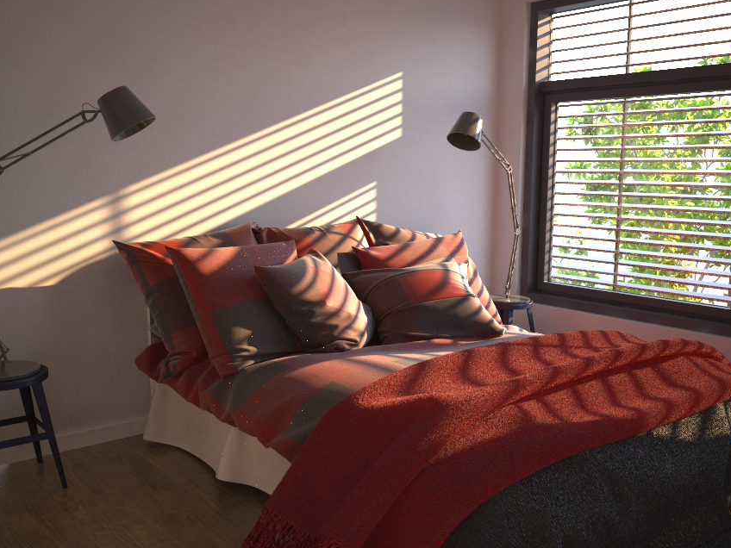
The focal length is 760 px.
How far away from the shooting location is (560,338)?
3.12 m

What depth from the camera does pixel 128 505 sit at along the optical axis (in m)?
2.96

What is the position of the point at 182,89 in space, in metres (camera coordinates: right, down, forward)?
(-0.88, -0.89, 3.72)

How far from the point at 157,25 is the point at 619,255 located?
9.74ft

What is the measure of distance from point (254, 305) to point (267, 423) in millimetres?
650

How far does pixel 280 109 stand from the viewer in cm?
407

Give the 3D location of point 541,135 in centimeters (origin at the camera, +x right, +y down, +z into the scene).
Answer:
(116, -91, 506)

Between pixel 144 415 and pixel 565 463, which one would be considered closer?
pixel 565 463

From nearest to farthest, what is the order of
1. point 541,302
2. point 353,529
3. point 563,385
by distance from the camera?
point 353,529
point 563,385
point 541,302

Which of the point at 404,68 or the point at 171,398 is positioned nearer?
the point at 171,398

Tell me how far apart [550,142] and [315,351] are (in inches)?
100

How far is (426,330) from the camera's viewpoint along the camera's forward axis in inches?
137

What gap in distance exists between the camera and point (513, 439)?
225cm

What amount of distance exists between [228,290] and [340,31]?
5.89 ft

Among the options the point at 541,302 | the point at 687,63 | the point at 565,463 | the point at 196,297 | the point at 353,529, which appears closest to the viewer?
the point at 353,529

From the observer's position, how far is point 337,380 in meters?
2.82

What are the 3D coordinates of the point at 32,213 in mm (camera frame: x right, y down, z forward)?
(-1451, -264, 3343)

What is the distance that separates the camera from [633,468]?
7.63 ft

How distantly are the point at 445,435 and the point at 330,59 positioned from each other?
266cm

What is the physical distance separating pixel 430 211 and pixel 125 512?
2.69 metres

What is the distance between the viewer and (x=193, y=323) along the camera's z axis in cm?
334

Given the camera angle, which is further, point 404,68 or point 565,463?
point 404,68

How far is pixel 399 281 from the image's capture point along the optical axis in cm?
366
